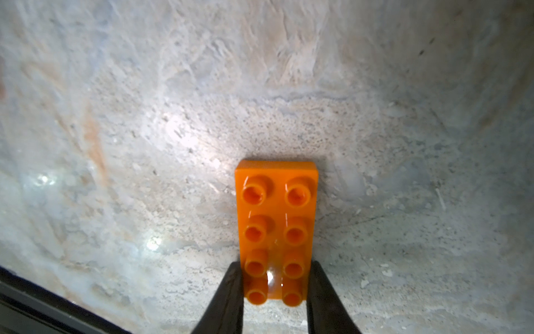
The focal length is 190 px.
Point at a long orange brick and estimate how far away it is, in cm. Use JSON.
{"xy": [277, 225], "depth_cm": 7.7}
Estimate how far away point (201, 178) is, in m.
0.082
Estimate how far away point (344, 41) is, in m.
0.065
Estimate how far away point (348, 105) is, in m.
0.071
